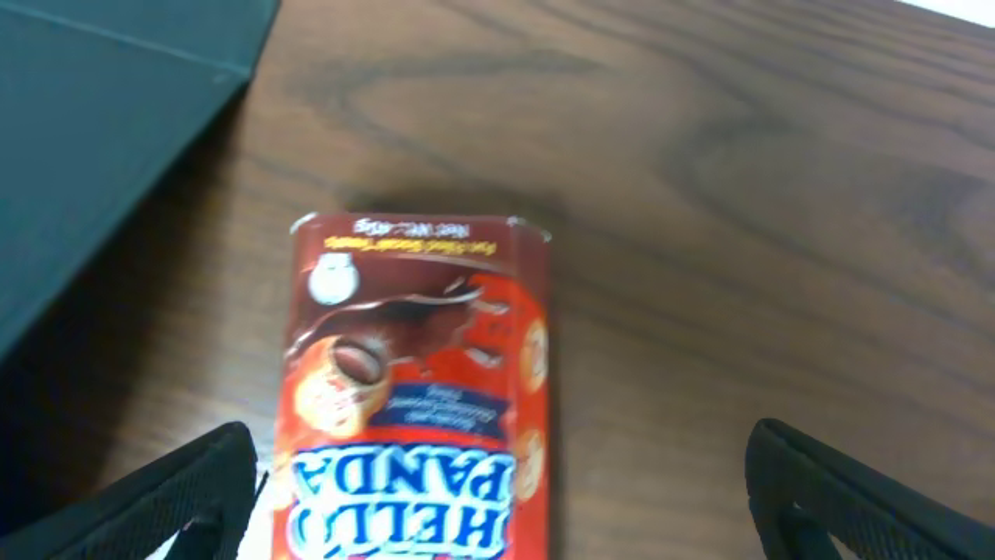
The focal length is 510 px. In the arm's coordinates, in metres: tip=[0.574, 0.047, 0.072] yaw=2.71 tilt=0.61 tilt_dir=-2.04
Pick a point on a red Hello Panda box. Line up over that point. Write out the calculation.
Red Hello Panda box: at (420, 388)
Where the gripper would land: (488, 437)
Gap right in the image ≈ -0.018 m
Gap up in the image ≈ 0.013 m
Image right, in the arm's axes = (cos(yaw), sin(yaw)) = (cos(2.71), sin(2.71)) = (-0.908, 0.418)
Image up, in the arm's axes = (-sin(yaw), cos(yaw)) = (-0.418, -0.908)
Move = gap right × image right + gap up × image up = -0.018 × (-0.908, 0.418) + 0.013 × (-0.418, -0.908) = (0.011, -0.019) m
Target = tip + move = (0.574, 0.047) + (0.011, -0.019) = (0.585, 0.028) m
Length of the move = √(0.011² + (-0.019)²) = 0.022 m
Lined up already (within 0.02 m)? 0.022 ≥ 0.02, so no
